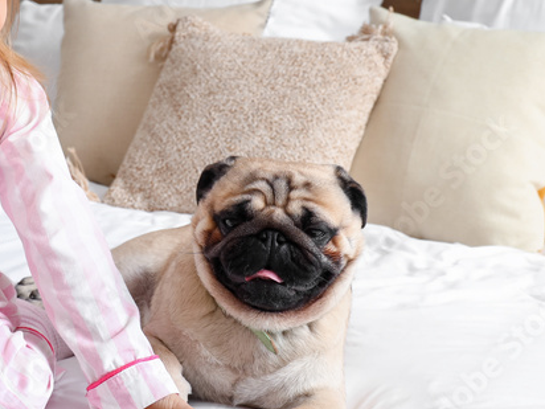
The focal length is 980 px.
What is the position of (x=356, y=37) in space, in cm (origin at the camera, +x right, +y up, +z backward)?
(14, 29, -173)

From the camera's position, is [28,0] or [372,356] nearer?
[372,356]

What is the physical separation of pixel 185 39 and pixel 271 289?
2.90 ft

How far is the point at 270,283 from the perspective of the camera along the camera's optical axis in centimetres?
94

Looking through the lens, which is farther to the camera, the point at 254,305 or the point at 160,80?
the point at 160,80

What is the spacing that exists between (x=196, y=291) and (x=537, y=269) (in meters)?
0.63

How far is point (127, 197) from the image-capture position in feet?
5.45

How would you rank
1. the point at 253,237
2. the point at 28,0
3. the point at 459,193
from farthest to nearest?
1. the point at 28,0
2. the point at 459,193
3. the point at 253,237

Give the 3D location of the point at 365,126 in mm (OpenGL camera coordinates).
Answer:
(151, 129, -1663)

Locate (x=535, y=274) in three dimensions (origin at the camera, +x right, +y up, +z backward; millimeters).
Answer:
(359, -97, -1444)

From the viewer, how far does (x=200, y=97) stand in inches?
64.9

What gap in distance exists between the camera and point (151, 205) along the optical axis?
1.65m

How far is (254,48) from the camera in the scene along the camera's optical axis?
1.69 metres

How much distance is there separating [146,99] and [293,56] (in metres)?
0.32

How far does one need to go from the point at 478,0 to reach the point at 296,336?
1112 mm

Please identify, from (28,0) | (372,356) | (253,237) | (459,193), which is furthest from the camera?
(28,0)

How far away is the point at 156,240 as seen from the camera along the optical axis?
1197 millimetres

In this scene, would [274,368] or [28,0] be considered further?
[28,0]

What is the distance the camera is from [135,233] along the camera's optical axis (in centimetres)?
147

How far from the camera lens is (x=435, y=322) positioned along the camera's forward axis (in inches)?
48.4

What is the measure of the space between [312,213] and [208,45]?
0.80 metres

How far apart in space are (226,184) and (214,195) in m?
0.02

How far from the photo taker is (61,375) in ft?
3.48
